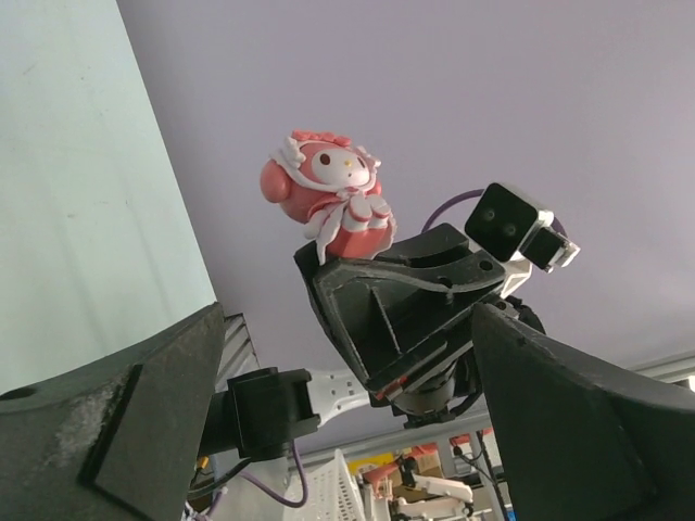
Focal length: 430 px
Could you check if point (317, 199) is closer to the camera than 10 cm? no
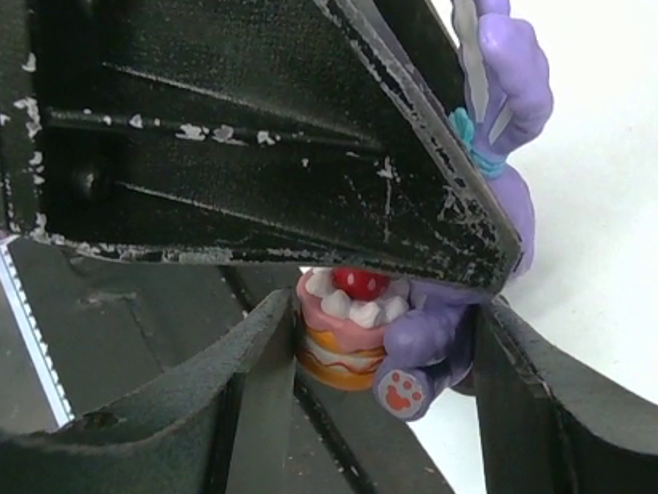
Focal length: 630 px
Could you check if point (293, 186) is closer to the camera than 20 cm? yes
